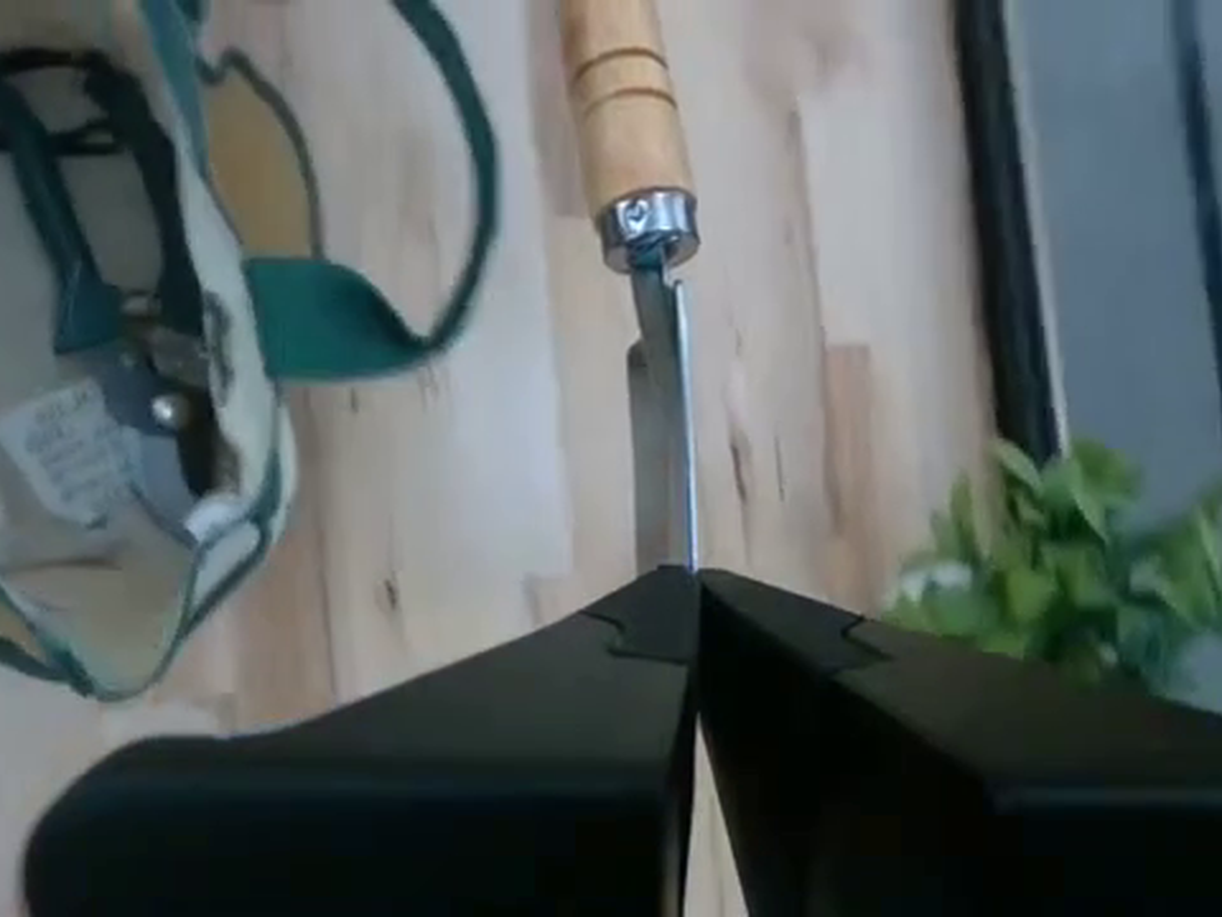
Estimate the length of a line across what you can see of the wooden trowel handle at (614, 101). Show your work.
Actual size: about 1.5 cm
Opposite edges: (574, 109), (672, 92)
Apparent size = sqrt((672 - 574)^2 + (109 - 92)^2) = 99 px
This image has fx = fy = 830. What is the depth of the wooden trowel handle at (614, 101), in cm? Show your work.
Depth = focal length * actual size / apparent size = 830 * 1.5 / 99 = 12.6 cm
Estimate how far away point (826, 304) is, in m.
0.392
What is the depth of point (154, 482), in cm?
29.8
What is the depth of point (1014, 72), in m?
0.421
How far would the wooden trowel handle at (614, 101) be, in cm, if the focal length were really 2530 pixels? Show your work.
Depth = focal length * actual size / apparent size = 2530 * 1.5 / 99 = 38.3 cm
